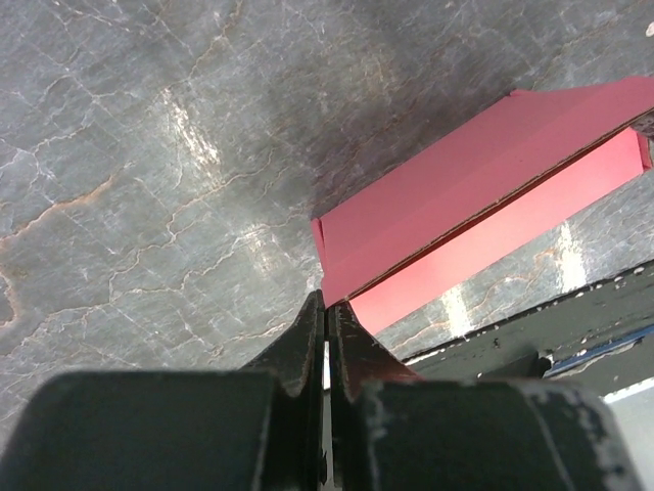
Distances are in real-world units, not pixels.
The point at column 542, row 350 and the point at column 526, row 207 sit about 196 mm from each other.
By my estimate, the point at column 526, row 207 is 143 mm from the camera.
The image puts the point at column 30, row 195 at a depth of 193 mm.
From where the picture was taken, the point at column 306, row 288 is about 241 mm away.
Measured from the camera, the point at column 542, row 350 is 294 mm away.
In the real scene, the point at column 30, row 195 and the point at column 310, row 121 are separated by 142 mm, point to point.
